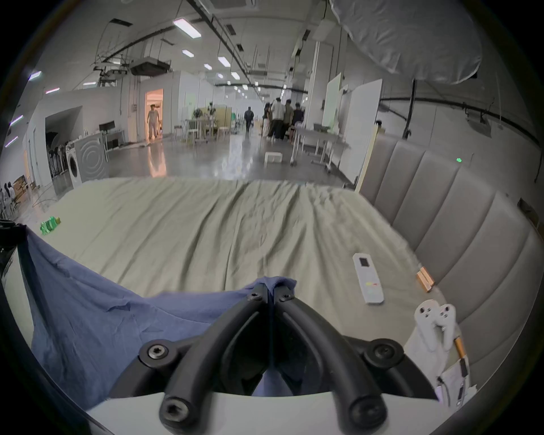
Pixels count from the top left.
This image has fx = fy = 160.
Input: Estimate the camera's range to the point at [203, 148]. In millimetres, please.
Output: 3835
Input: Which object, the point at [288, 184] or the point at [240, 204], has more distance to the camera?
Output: point at [288, 184]
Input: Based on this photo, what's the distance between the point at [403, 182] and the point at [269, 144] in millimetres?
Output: 4955
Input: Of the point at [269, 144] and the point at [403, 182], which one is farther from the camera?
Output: point at [269, 144]
